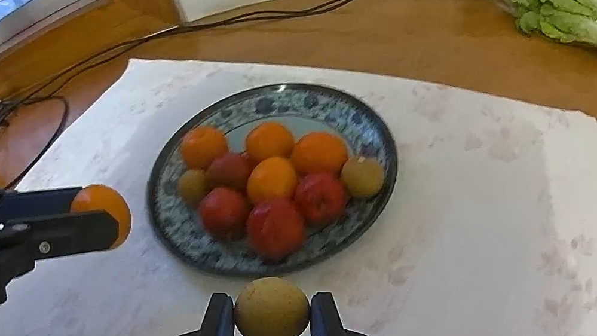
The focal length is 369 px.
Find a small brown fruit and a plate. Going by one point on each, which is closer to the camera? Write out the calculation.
Small brown fruit: pixel (272, 311), depth ≈ 11.5 cm
Plate: pixel (378, 131), depth ≈ 24.5 cm
Compare the depths: 11.5 < 24.5
Closer: small brown fruit
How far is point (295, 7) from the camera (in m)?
0.462
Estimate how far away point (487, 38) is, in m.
0.334
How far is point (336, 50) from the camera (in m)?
0.368
